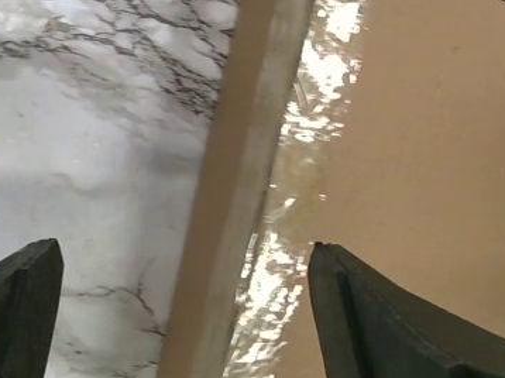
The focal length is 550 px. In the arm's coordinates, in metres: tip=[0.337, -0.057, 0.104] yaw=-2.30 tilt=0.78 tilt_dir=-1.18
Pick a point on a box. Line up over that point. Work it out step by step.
Box: at (421, 119)
Where the gripper would land: (108, 194)
Offset right in the image ~ 0.106 m
Offset up in the image ~ 0.032 m
Image right, in the arm's axes = (cos(yaw), sin(yaw)) = (cos(-2.30), sin(-2.30)) = (-0.666, -0.746)
Image up, in the arm's axes = (-sin(yaw), cos(yaw)) = (0.746, -0.666)
Move = offset right * image right + offset up * image up = 0.106 * (-0.666, -0.746) + 0.032 * (0.746, -0.666) = (-0.047, -0.100) m
Goal = tip + move = (0.337, -0.057) + (-0.047, -0.100) = (0.290, -0.157) m
Distance to move = sqrt((-0.047)**2 + (-0.100)**2) = 0.110 m
Already lined up (within 0.02 m)? 0.110 >= 0.02, so no
